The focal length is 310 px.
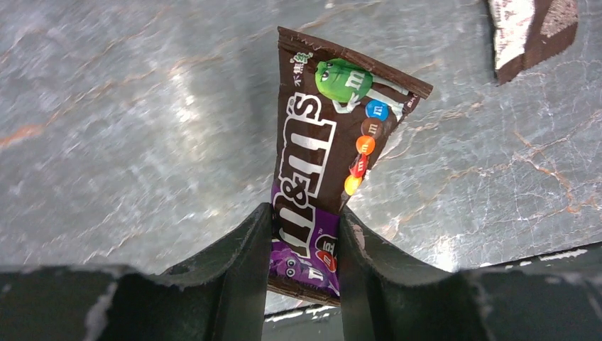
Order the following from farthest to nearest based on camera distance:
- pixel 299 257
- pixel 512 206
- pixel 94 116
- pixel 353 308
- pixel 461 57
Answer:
pixel 512 206
pixel 461 57
pixel 94 116
pixel 299 257
pixel 353 308

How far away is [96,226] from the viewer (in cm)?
19.4

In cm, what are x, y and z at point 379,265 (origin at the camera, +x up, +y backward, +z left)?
(-2.3, -7.6, -1.8)

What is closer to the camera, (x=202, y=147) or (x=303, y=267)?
(x=303, y=267)

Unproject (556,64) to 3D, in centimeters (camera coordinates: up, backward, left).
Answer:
(7.4, -20.8, -17.2)

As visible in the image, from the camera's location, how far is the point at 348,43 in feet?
0.596

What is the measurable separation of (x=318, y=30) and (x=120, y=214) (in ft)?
0.548

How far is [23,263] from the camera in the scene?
0.195 metres

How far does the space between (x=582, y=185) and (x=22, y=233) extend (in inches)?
16.05

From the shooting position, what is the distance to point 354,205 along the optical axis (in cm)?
22.0

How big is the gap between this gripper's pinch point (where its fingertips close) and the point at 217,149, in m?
0.074

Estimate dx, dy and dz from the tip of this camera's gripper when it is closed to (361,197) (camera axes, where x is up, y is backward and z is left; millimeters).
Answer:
(0, -70, -42)

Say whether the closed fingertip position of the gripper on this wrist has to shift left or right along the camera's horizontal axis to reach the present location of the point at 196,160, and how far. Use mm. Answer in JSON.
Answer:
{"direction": "left", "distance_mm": 66}

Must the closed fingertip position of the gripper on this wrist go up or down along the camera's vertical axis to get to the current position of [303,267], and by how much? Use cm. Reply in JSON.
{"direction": "down", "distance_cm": 2.2}

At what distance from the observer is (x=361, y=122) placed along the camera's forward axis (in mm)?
110

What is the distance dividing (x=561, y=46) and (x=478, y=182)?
10.3 centimetres

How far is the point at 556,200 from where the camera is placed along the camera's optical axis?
250 millimetres

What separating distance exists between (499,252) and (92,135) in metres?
0.313

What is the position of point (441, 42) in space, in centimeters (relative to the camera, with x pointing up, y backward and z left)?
(8.1, -19.0, -8.5)

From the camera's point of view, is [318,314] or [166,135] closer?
[166,135]

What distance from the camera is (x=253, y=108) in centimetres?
18.6

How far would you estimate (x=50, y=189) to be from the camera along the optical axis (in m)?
0.182

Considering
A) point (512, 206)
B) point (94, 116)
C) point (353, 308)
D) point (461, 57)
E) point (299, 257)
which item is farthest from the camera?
point (512, 206)

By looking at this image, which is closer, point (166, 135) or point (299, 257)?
point (299, 257)

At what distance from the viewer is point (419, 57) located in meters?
0.192

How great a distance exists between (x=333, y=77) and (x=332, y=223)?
0.182 feet

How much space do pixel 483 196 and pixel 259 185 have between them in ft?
0.564
